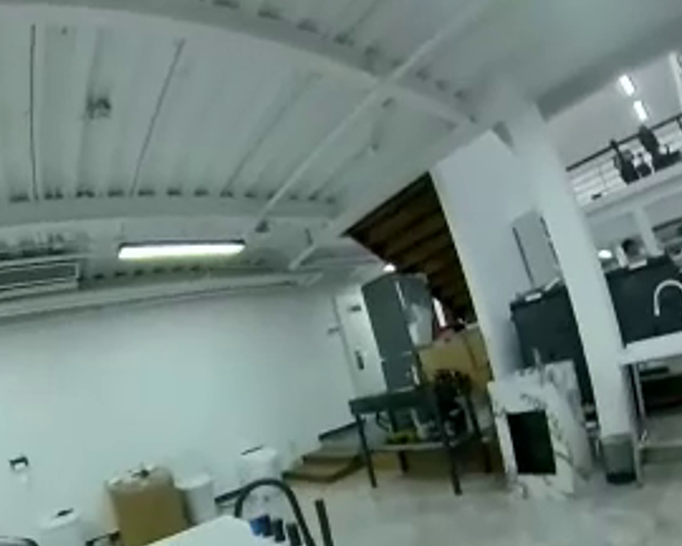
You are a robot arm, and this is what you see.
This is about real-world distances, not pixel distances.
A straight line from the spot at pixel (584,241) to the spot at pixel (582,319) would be 0.5 m long.
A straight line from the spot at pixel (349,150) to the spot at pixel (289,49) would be 1.5 m long.
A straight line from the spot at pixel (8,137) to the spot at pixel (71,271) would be 1.6 m long.
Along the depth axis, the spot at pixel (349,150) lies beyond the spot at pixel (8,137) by 1.6 m.
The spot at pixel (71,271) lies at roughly 3.1 m from the camera.
